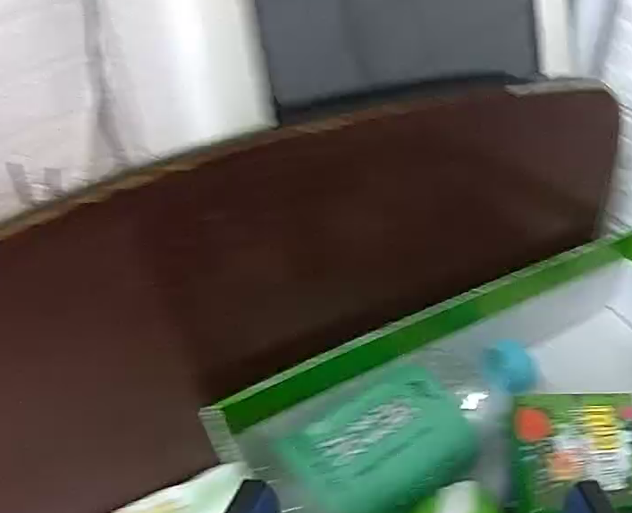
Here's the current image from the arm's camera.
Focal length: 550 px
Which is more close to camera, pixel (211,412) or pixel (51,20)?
Closer: pixel (211,412)

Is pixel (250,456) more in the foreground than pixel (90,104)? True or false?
true

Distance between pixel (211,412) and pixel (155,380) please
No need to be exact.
Approximately 3 cm.

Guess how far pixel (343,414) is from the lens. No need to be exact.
About 22 cm.

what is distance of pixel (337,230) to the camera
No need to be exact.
22 cm from the camera.

